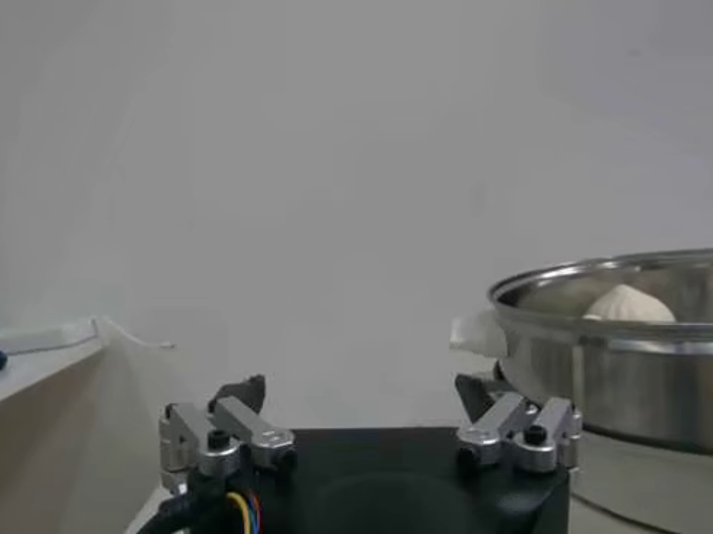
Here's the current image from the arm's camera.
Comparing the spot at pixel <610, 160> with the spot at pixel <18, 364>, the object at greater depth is the spot at pixel <610, 160>.
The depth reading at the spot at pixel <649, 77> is 63.7 centimetres.
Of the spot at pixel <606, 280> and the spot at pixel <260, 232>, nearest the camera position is the spot at pixel <606, 280>.
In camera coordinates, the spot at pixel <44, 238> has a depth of 63.7 centimetres.
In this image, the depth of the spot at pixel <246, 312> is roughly 65.3 centimetres.
